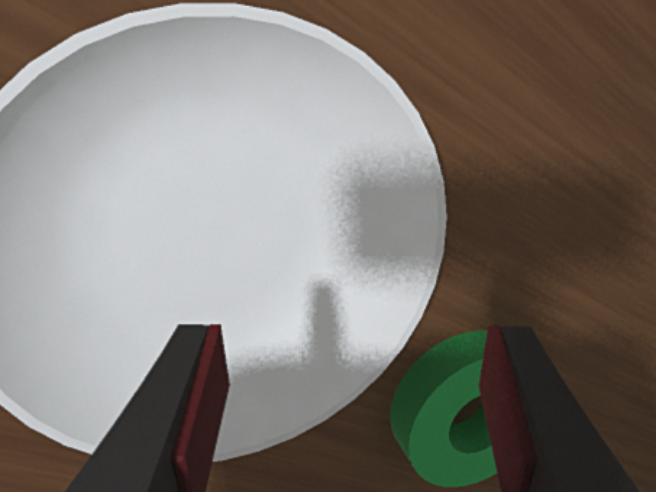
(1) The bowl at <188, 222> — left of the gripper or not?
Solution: yes
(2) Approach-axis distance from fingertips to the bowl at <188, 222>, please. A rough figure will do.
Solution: 9 centimetres
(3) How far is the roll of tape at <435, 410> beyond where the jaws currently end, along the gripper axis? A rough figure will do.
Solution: 9 centimetres
